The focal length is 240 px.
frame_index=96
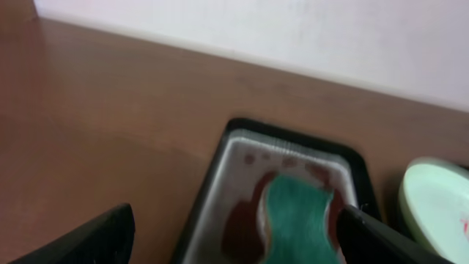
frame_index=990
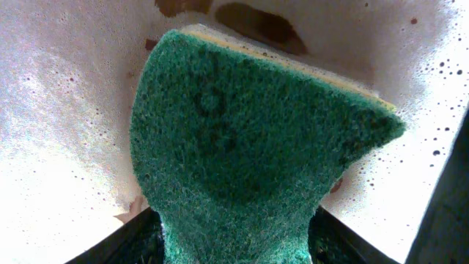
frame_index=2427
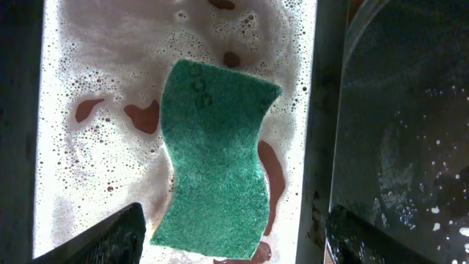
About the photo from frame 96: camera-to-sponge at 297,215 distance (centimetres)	26
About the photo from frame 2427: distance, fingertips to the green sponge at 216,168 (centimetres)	5
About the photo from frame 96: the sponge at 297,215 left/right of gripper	right
